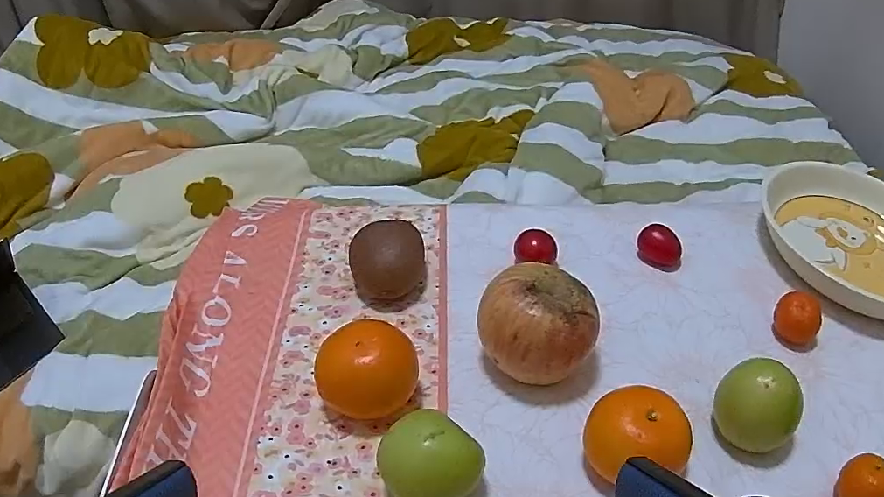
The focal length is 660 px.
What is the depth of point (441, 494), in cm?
31.0
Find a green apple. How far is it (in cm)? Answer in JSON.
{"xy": [430, 459], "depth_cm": 30.8}
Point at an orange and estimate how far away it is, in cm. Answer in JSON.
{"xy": [634, 420], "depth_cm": 31.6}
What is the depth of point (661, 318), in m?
0.426
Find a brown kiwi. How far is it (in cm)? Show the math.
Pixel: (386, 250)
Opposite edges: (384, 220), (390, 299)
Size in the image = √((390 - 384)² + (299 - 220)²) = 79 px
Physical size ≈ 5.7 cm
Distance = focal length · physical size / size in the image = 660 · 5.7 / 79 = 47.6 cm
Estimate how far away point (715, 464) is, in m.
0.339
